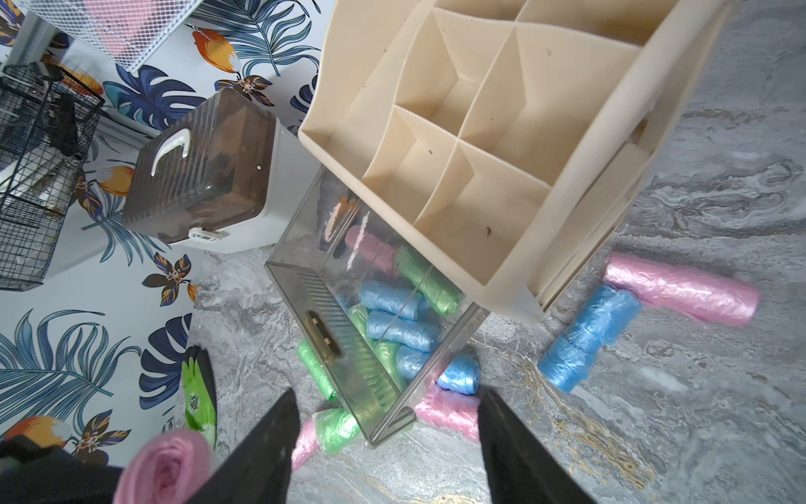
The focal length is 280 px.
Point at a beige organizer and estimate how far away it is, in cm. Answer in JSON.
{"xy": [479, 132], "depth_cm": 15.1}
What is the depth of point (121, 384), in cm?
63.8
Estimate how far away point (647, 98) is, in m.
0.102
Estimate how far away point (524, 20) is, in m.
0.129
